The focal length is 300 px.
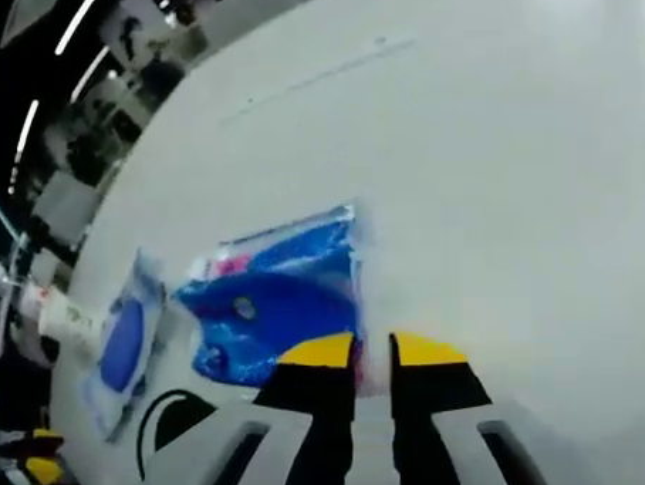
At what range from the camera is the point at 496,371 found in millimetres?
114

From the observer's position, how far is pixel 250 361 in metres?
0.165

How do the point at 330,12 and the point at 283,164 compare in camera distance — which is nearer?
the point at 283,164

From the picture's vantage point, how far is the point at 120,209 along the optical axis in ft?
1.614

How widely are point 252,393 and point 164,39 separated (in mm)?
3674

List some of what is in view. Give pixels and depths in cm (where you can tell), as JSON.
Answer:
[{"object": "blue packet", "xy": [267, 296], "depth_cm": 16.8}, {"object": "pouch", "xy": [127, 349], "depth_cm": 24.5}, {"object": "cable", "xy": [139, 440]}]

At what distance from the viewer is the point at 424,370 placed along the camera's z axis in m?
0.080

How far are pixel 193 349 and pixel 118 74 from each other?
4006 mm

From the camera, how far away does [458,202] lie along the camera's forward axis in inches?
6.53

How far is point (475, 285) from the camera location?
0.139 m

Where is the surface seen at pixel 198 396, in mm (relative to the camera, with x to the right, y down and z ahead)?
(-94, 115, 190)

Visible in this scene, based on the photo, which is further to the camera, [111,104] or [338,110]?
[111,104]

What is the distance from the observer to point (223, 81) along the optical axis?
1.818 feet

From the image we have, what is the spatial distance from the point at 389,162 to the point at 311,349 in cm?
15.5

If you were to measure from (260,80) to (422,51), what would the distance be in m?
0.280

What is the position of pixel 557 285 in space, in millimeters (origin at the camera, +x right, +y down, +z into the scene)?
(112, 26, 114)

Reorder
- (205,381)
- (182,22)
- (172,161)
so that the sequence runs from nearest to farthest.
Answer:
(205,381), (172,161), (182,22)

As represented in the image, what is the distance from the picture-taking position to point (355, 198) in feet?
0.683
